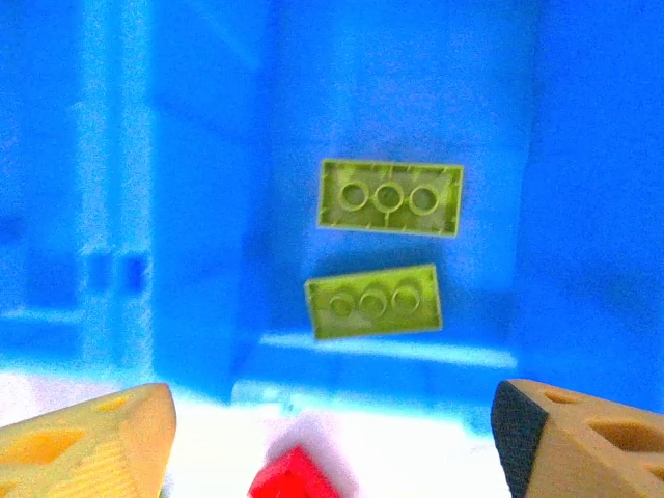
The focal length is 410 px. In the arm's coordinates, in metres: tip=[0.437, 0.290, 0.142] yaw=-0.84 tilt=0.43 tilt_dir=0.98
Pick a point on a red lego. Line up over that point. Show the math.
Red lego: pixel (292, 476)
Going straight down, the gripper lands at: (357, 311)
Error right in the image ≈ -0.035 m
Error up in the image ≈ -0.085 m
Image right, in the arm's axes = (cos(yaw), sin(yaw)) = (cos(-0.84), sin(-0.84)) = (0.667, -0.745)
Image up, in the arm's axes = (-sin(yaw), cos(yaw)) = (0.745, 0.667)
Move = error right · image right + error up · image up = -0.035 · (0.667, -0.745) + (-0.085) · (0.745, 0.667) = (-0.087, -0.031) m
New position = tip + move = (0.437, 0.290) + (-0.087, -0.031) = (0.350, 0.259) m
Length of the move = √((-0.087)² + (-0.031)²) = 0.092 m
Lined up already (within 0.02 m)? 0.092 ≥ 0.02, so no
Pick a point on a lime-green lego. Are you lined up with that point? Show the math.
Lime-green lego: pixel (397, 197)
Going straight down, the gripper lands at: (357, 311)
Error right in the image ≈ 0.020 m
Error up in the image ≈ 0.055 m
Image right, in the arm's axes = (cos(yaw), sin(yaw)) = (cos(-0.84), sin(-0.84)) = (0.667, -0.745)
Image up, in the arm's axes = (-sin(yaw), cos(yaw)) = (0.745, 0.667)
Move = error right · image right + error up · image up = 0.020 · (0.667, -0.745) + 0.055 · (0.745, 0.667) = (0.054, 0.022) m
New position = tip + move = (0.437, 0.290) + (0.054, 0.022) = (0.491, 0.312) m
Length of the move = √(0.054² + 0.022²) = 0.058 m
Lined up (within 0.02 m)? 0.058 ≥ 0.02, so no
